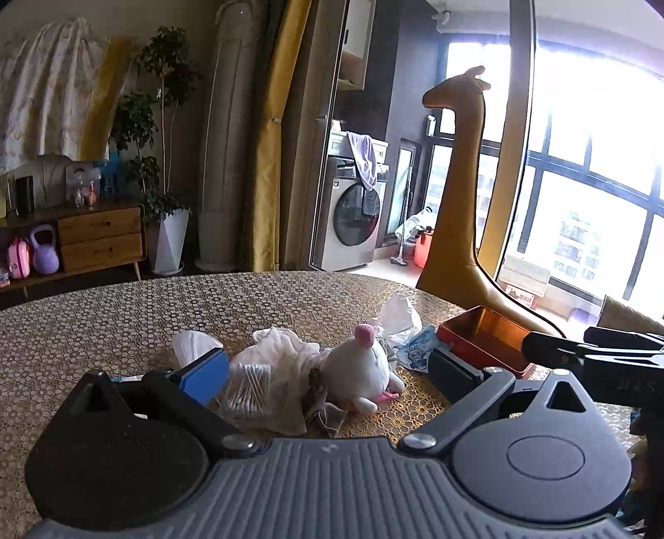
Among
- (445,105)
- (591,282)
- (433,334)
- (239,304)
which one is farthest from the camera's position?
(591,282)

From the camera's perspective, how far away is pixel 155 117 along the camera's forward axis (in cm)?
144.8

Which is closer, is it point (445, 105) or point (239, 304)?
point (239, 304)

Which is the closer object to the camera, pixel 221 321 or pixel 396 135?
pixel 221 321

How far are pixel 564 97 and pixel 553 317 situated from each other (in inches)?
74.59

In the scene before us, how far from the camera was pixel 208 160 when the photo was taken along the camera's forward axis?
1.674m

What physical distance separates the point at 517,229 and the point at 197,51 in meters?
2.825

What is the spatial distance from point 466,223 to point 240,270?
1.438 metres

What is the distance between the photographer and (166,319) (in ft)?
1.765

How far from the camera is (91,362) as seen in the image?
0.376 m

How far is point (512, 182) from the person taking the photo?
1018 mm

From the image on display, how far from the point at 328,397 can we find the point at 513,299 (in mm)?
831

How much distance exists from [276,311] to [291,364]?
22.3 cm

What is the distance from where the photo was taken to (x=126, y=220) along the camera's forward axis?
1427mm

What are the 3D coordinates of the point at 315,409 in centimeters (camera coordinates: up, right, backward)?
(-16.1, -1.6, -35.1)

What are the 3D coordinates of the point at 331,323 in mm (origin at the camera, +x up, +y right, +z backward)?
(-94, 5, -619)

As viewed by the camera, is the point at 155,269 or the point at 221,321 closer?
the point at 221,321

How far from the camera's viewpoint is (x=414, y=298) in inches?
30.64

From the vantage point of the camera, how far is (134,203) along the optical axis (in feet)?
4.861

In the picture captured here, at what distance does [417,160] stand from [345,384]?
9.205ft

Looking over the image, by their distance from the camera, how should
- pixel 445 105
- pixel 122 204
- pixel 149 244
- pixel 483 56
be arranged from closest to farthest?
pixel 445 105
pixel 122 204
pixel 149 244
pixel 483 56

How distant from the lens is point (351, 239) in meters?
2.299

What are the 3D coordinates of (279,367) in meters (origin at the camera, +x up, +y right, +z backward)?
(-0.127, -0.069, -0.420)
